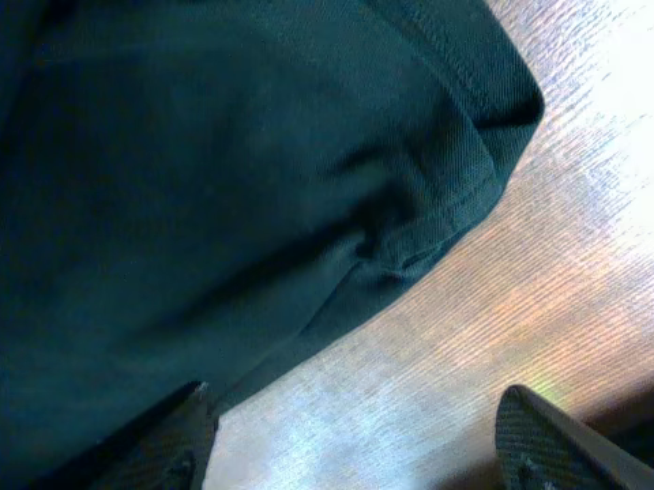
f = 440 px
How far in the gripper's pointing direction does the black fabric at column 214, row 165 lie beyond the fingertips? 9.3 cm.
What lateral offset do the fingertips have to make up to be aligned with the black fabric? Roughly 5.4 cm to the left for the black fabric.
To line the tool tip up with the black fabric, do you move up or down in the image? Up, in its own frame.
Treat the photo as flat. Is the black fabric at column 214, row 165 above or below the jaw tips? The black fabric at column 214, row 165 appears above the jaw tips in the photo.
